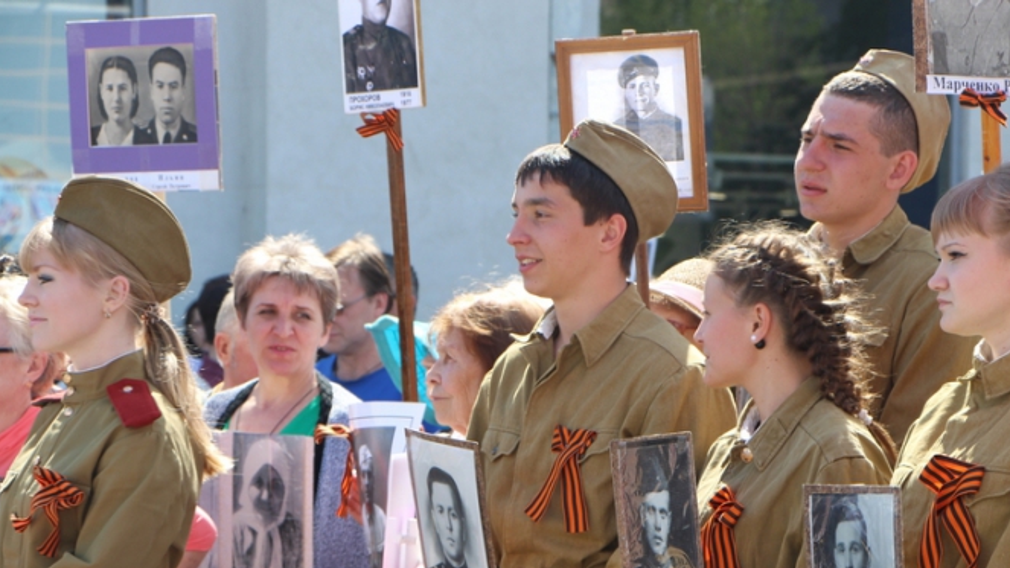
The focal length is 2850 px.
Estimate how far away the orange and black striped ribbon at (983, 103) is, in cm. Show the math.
Edges: (959, 95), (1007, 119)
Actual size ≈ 11.2 cm
Size in pixels = √((1007 − 959)² + (119 − 95)²) = 54 px
Distance from the camera = focal length × actual size / size in pixels = 2850 × 11.2 / 54 = 591.1 cm
